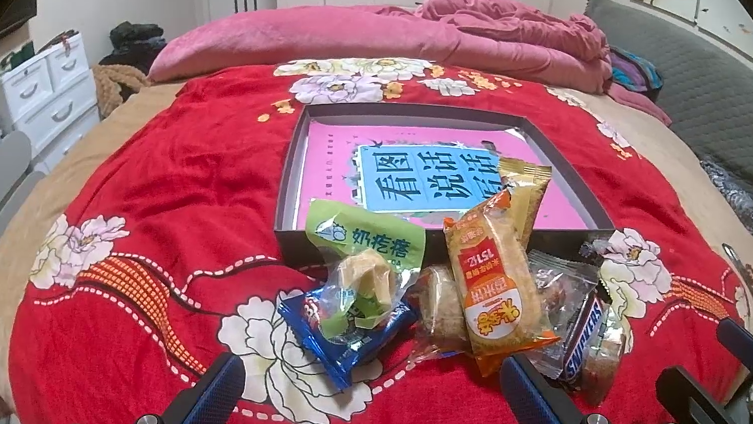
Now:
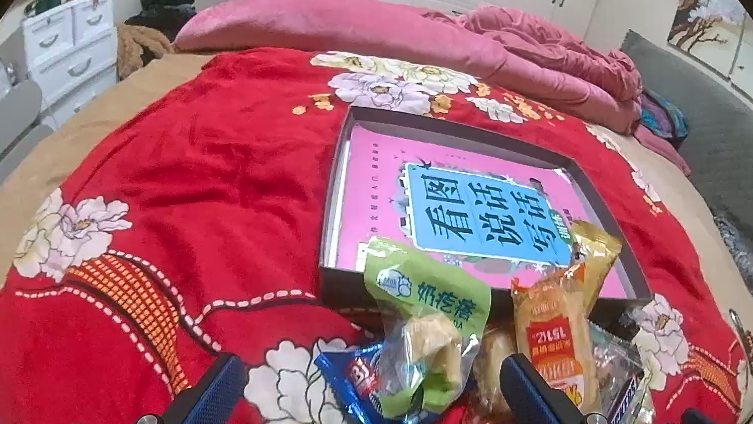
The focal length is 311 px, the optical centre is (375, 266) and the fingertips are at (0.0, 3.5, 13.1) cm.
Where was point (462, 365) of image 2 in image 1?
[392, 289]
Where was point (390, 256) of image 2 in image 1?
[327, 211]
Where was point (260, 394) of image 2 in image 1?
[230, 335]
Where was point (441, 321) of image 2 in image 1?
[369, 254]
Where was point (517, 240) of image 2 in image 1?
[466, 194]
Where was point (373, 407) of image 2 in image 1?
[322, 336]
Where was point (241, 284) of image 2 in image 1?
[216, 258]
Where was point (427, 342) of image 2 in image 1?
[356, 271]
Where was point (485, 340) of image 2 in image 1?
[425, 274]
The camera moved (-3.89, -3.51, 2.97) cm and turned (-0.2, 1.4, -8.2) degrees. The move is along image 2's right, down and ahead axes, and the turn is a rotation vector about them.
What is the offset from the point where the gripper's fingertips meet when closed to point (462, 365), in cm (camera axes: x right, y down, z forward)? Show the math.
In image 1: (392, 289)
Lens distortion: small
Without the rotation = (392, 289) rotated by (0.2, -1.4, 8.2) degrees = (381, 290)
Shift in x = 381 - 462 = -81 px
Pixels from centre = 381 - 375 = 6 px
Depth = (focal length * move right - pixels from centre * move ahead) / shift = (311 * (-3.89) - 6 * 2.97) / (-81) = (-1209.79 - 17.82) / (-81) = -1227.61 / (-81) = 15.2 cm
Right of the camera ~ 4.5 cm
Down from the camera ~ 5.2 cm
From the fingertips = (right, down, depth) - fingertips = (4.5, 5.2, 15.2) - (0.0, 3.5, 13.1) = (4.5, 1.7, 2.1) cm
Between the fingers? no
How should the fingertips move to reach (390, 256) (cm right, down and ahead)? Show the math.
In image 1: (327, 211)
Lens distortion: small
Without the rotation = (327, 211) rotated by (0.2, -1.4, 8.2) degrees = (328, 203)
Shift in x = 328 - 390 = -62 px
Pixels from centre = 328 - 375 = -47 px
Depth = (focal length * move right - pixels from centre * move ahead) / shift = (311 * (-3.89) - (-47) * 2.97) / (-62) = (-1209.79 - (-139.59)) / (-62) = -1070.2 / (-62) = 17.3 cm
Right of the camera = (x - centre x) * depth / focal length = (390 - 375) * 17.3 / 311 = 0.8 cm
Down from the camera = (y - centre y) * depth / focal length = (256 - 266) * 17.3 / 311 = -0.6 cm
From the fingertips = (right, down, depth) - fingertips = (0.8, -0.6, 17.3) - (0.0, 3.5, 13.1) = (0.8, -4.1, 4.2) cm
Between the fingers? no
